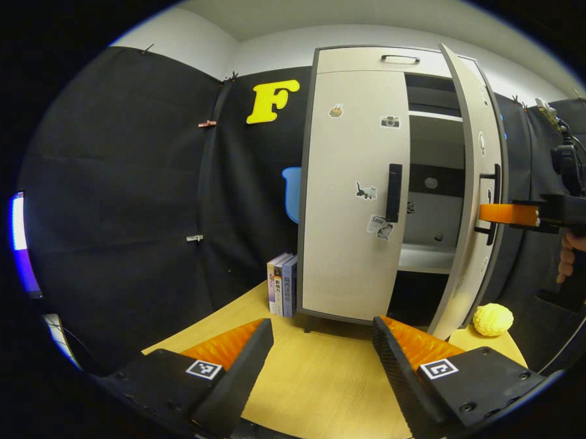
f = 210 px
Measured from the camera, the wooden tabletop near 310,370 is 43 centimeters away.
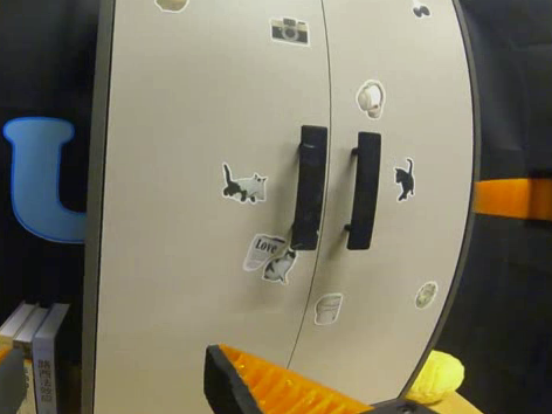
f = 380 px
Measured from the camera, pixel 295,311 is 46 centimeters away.
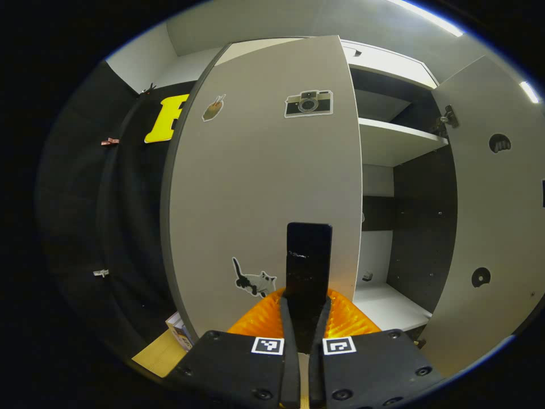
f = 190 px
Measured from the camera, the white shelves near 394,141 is 24 centimeters away.
